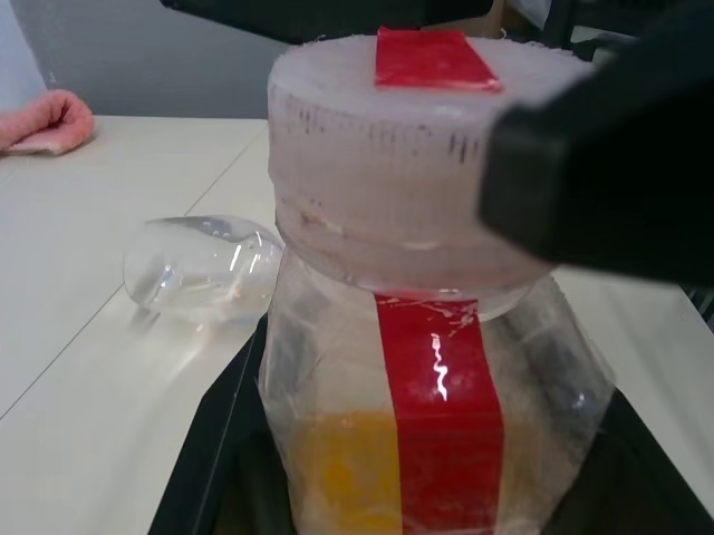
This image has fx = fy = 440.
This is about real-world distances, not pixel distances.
1. What's the spatial distance between the spot at column 92, row 489 and the spot at column 102, row 420? Use a full sentence.
From the spot at column 92, row 489 to the spot at column 102, row 420 it is 38 mm.
2. What's the spatial distance between the spot at column 214, row 396 and the spot at column 69, row 485? Use a full sentence.
From the spot at column 214, row 396 to the spot at column 69, row 485 it is 195 mm.
3. What's the spatial distance between the spot at column 678, row 433 and the spot at column 268, row 464? Use a full sentence.
From the spot at column 678, row 433 to the spot at column 268, row 464 it is 245 mm.
